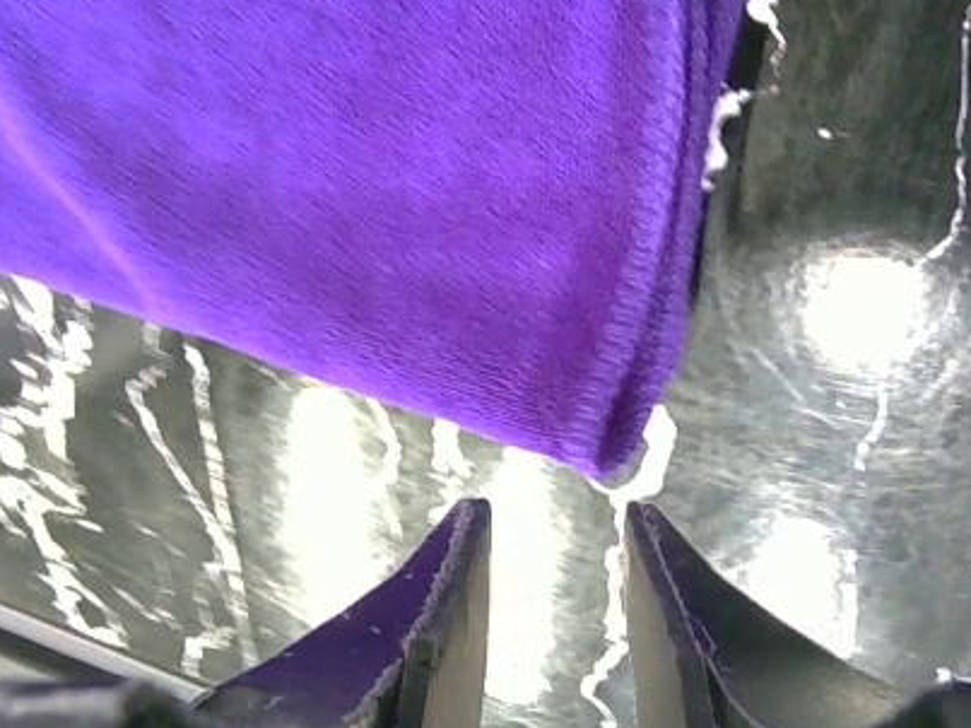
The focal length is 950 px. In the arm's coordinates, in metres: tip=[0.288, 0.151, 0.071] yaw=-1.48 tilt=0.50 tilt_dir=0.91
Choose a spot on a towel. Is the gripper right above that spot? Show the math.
Towel: pixel (328, 92)
Spot straight below the gripper: (639, 390)
Gap right in the image ~ -0.067 m
Gap up in the image ~ 0.051 m
Image right, in the arm's axes = (cos(yaw), sin(yaw)) = (cos(-1.48), sin(-1.48)) = (0.091, -0.996)
Image up, in the arm's axes = (-sin(yaw), cos(yaw)) = (0.996, 0.091)
Move = gap right * image right + gap up * image up = -0.067 * (0.091, -0.996) + 0.051 * (0.996, 0.091) = (0.045, 0.071) m
Goal = tip + move = (0.288, 0.151) + (0.045, 0.071) = (0.333, 0.222) m
Length of the move = sqrt(0.045**2 + 0.071**2) = 0.084 m
Lined up (within 0.02 m)? 0.084 >= 0.02, so no
